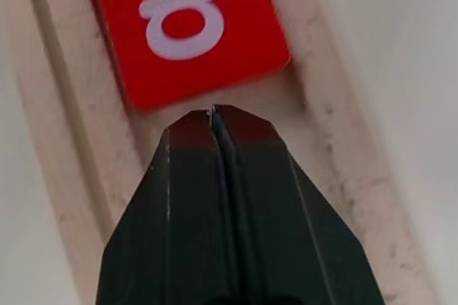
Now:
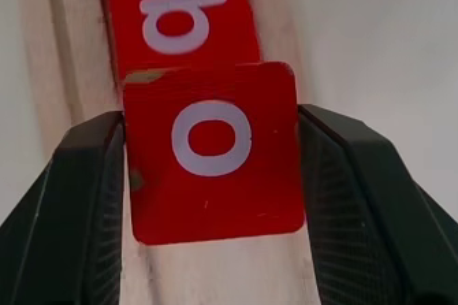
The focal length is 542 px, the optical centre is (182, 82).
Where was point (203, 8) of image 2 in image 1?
[212, 2]
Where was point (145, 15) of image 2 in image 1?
[147, 19]
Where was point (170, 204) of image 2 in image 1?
hidden
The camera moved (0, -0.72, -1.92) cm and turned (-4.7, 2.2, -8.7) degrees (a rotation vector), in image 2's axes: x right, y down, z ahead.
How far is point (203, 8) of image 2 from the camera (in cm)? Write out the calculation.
Same point in image 1: (212, 2)
Lens distortion: small
With the camera's turn undone = (212, 2) rotated by (4.7, -2.2, 8.7) degrees = (207, -40)
Parallax in y = -40 − 8 = -48 px
Pixels from centre = -40 − 82 = -122 px
Depth = (focal length × move down − pixels from centre × move ahead) / parallax = (542 × (-0.72) − (-122) × (-1.92)) / (-48) = (-390.24 − 234.24) / (-48) = -624.48 / (-48) = 13.0 cm
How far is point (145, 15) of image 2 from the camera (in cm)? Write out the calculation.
Same point in image 1: (147, 19)
Lens distortion: small
With the camera's turn undone = (147, 19) rotated by (4.7, -2.2, 8.7) degrees = (139, -33)
Parallax in y = -33 − 15 = -48 px
Pixels from centre = -33 − 82 = -115 px
Depth = (focal length × move down − pixels from centre × move ahead) / parallax = (542 × (-0.72) − (-115) × (-1.92)) / (-48) = (-390.24 − 220.8) / (-48) = -611.04 / (-48) = 12.7 cm
